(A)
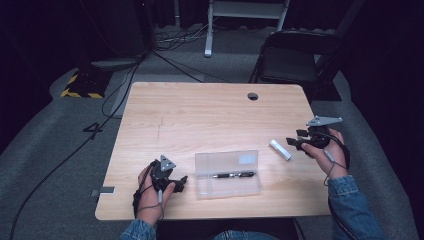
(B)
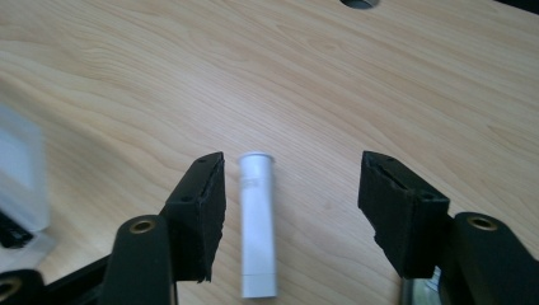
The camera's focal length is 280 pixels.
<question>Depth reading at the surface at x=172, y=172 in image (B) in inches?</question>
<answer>8.2 in</answer>
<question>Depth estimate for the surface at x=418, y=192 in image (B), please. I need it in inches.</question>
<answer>2.8 in</answer>
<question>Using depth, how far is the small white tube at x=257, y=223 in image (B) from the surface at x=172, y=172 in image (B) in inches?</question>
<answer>3.2 in</answer>
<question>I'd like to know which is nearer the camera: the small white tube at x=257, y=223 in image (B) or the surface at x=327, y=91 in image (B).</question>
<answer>The small white tube at x=257, y=223 in image (B)</answer>
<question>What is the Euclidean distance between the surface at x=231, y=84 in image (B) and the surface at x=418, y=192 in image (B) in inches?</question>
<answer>8.2 in</answer>
